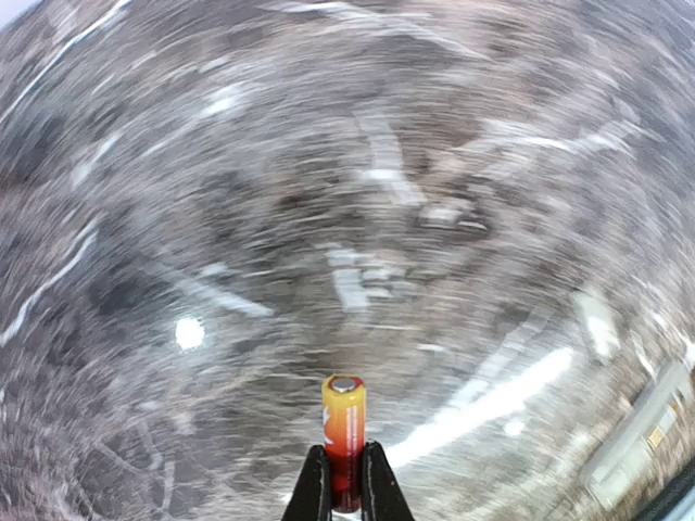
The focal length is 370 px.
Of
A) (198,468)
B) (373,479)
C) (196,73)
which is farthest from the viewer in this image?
(196,73)

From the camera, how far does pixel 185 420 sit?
0.685ft

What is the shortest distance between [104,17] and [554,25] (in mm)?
396

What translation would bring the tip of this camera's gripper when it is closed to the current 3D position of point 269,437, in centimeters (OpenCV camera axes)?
(-4.5, 5.5, 11.8)

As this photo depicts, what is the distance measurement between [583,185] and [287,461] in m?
0.284

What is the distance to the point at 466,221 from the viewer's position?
227 mm

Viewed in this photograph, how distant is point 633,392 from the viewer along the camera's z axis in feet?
0.730

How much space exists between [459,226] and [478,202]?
2.1 cm

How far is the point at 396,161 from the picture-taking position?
0.749ft

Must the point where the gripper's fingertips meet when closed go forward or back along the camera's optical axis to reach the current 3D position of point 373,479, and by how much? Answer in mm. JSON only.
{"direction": "back", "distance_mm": 20}

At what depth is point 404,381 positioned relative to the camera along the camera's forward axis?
0.712 feet

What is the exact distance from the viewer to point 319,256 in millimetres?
221

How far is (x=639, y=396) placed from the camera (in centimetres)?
22.3

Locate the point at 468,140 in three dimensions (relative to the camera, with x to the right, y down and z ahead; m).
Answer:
(0.088, -0.082, 0.232)

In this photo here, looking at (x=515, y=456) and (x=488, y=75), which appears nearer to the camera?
(x=515, y=456)

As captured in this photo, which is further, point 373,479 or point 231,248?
point 231,248

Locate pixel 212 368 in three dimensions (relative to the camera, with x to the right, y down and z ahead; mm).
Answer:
(-77, 65, 213)

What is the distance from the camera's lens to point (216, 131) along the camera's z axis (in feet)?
0.738

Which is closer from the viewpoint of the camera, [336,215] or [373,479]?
[373,479]

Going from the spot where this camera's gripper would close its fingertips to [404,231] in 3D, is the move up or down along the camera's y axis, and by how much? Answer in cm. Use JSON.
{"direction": "up", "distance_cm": 7.2}

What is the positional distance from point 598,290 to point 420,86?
196 mm

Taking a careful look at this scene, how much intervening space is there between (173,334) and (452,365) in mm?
175

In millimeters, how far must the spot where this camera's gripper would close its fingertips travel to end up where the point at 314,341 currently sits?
126

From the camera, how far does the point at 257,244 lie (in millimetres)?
220

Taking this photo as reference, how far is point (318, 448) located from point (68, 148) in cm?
27.2

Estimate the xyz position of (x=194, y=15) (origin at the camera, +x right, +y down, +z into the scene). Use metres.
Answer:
(-0.112, -0.192, 0.233)

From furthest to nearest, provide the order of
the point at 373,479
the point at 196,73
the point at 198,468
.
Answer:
the point at 196,73
the point at 198,468
the point at 373,479
